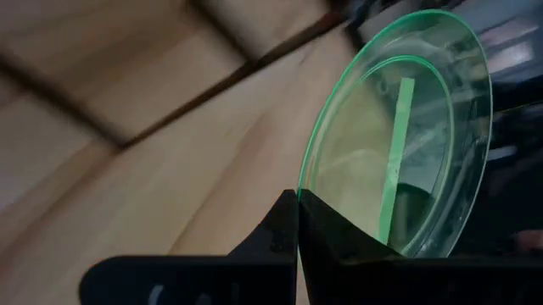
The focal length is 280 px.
1. Tell me the distance from the camera to the point at (269, 37).
about 35.2 cm
2. How far is the point at (293, 92) from me, looking through this camera?
about 36.6 cm
3. depth of the point at (137, 141)
about 20.2 cm
4. Can you see whether the point at (264, 37) or the point at (160, 42) is farther from the camera?
the point at (264, 37)
5. Work out how far the point at (176, 52) is from the camera's viewpoint.
about 24.3 cm
